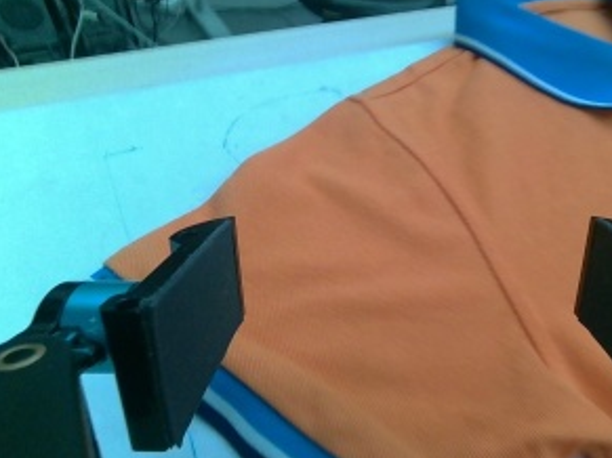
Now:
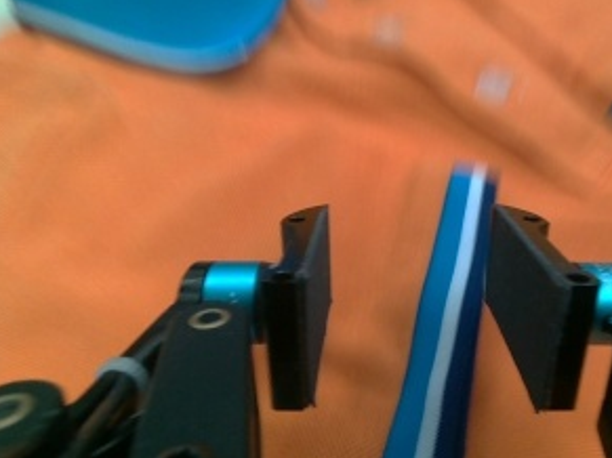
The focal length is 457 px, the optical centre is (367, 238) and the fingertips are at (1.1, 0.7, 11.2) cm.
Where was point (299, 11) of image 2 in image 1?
out of view
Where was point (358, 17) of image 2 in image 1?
out of view
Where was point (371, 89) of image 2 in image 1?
out of view
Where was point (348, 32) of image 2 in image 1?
out of view
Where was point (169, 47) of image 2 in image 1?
[565, 86]
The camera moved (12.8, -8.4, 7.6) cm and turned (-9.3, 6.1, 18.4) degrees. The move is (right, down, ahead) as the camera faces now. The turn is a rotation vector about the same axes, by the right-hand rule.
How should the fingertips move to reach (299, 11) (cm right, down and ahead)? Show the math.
Same point in image 1: out of view, so can't triangulate
Depth ≈ 18.9 cm
Right of the camera = (x - centre x) · depth / focal length = (299 - 367) · 18.9 / 457 = -2.8 cm
Down from the camera = (y - centre y) · depth / focal length = (11 - 238) · 18.9 / 457 = -9.4 cm
From the fingertips = (right, down, depth) - fingertips = (-2.8, -9.4, 18.9) - (1.1, 0.7, 11.2) = (-3.9, -10.1, 7.7) cm
Between the fingers? no
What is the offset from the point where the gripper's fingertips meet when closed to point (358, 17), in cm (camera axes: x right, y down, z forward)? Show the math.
Same point in image 1: out of view, so can't triangulate
Depth ≈ 19.5 cm
Right of the camera = (x - centre x) · depth / focal length = (358 - 367) · 19.5 / 457 = -0.4 cm
Down from the camera = (y - centre y) · depth / focal length = (17 - 238) · 19.5 / 457 = -9.4 cm
From the fingertips = (right, down, depth) - fingertips = (-0.4, -9.4, 19.5) - (1.1, 0.7, 11.2) = (-1.5, -10.1, 8.3) cm
Between the fingers? no
